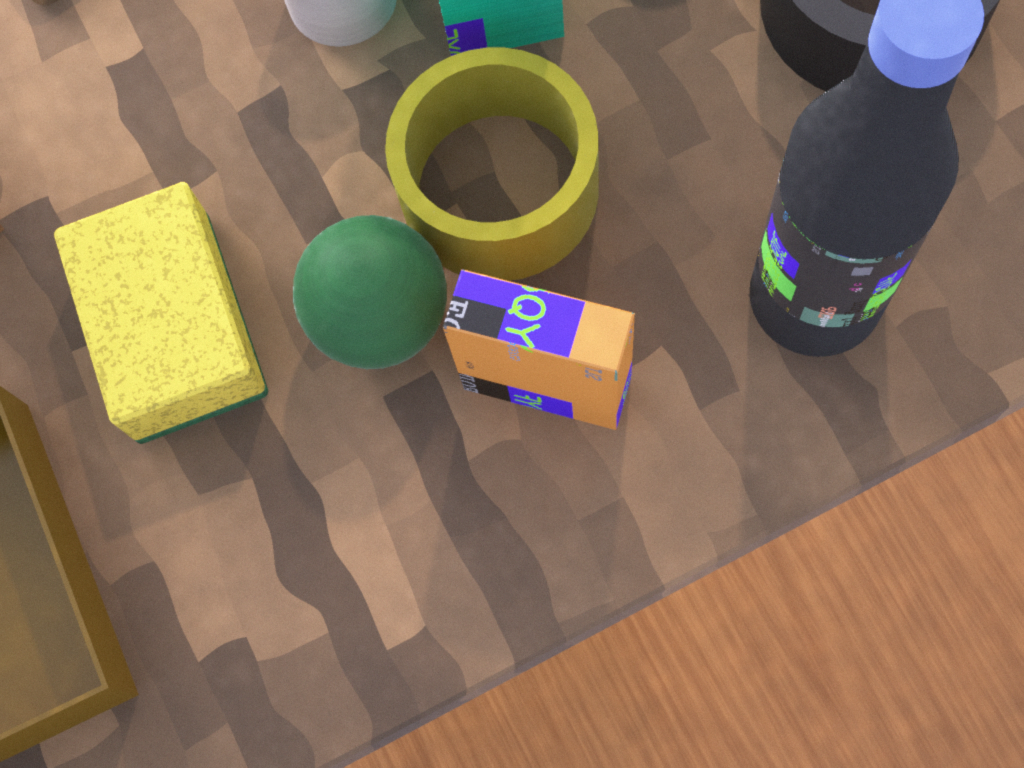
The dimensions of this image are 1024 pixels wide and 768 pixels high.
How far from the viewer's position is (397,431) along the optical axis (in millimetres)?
618

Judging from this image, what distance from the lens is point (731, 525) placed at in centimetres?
59.6

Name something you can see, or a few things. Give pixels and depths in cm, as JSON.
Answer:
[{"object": "ball", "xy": [369, 292], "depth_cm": 57.0}, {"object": "sponge", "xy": [159, 314], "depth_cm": 60.2}]

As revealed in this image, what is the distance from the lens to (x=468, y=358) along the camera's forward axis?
572 mm

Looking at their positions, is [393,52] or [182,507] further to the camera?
[393,52]

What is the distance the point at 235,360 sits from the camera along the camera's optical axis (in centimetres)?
59.4

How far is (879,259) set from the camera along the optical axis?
0.507 m

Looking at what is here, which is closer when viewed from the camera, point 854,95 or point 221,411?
point 854,95

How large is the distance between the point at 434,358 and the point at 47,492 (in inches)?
7.00

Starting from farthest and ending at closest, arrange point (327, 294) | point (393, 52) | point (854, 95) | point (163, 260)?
1. point (393, 52)
2. point (163, 260)
3. point (327, 294)
4. point (854, 95)

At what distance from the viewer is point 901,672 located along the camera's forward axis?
1469 millimetres

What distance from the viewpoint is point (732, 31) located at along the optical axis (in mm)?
666

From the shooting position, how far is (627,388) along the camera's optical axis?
613mm

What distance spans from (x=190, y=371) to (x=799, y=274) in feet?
0.846

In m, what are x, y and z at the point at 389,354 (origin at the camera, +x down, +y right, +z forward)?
(-0.012, -0.052, 0.587)

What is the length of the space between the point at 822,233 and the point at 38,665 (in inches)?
14.68

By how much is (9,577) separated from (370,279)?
210 millimetres

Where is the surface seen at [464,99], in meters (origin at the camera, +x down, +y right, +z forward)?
(-0.131, -0.022, 0.639)
